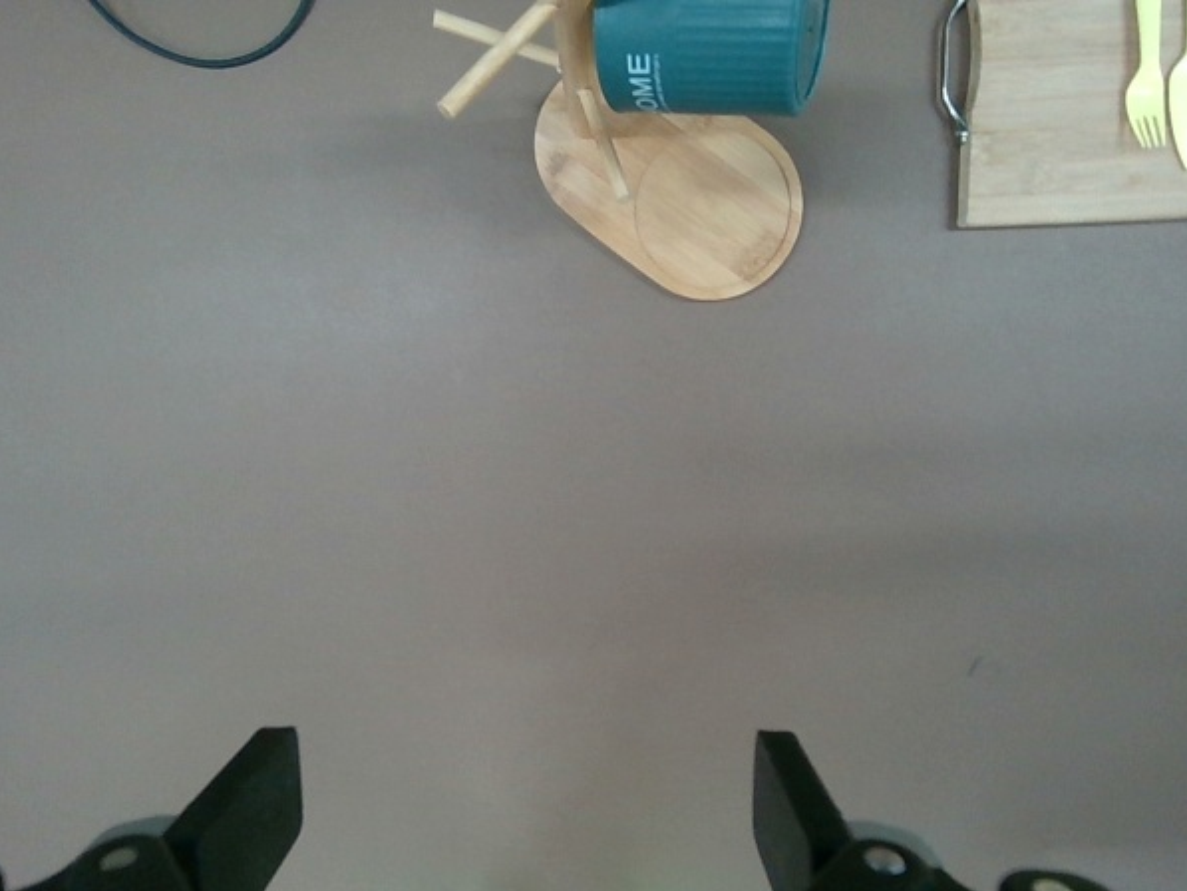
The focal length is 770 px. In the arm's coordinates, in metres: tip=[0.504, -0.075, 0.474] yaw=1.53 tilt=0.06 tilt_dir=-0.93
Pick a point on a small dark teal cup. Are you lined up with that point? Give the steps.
Small dark teal cup: at (730, 58)
Going straight down, the gripper lands at: (591, 487)
Offset right in the picture ≈ 0.077 m
Offset up in the picture ≈ 0.234 m
Picture right, in the arm's axes = (cos(yaw), sin(yaw)) = (cos(1.53), sin(1.53)) = (0.041, 0.999)
Picture up, in the arm's axes = (-sin(yaw), cos(yaw)) = (-0.999, 0.041)
Move = offset right × picture right + offset up × picture up = 0.077 × (0.041, 0.999) + 0.234 × (-0.999, 0.041) = (-0.231, 0.087) m
Target = tip + move = (0.504, -0.075) + (-0.231, 0.087) = (0.273, 0.012) m
Distance to move = √((-0.231)² + 0.087²) = 0.247 m
Lined up (within 0.02 m)? 0.247 ≥ 0.02, so no
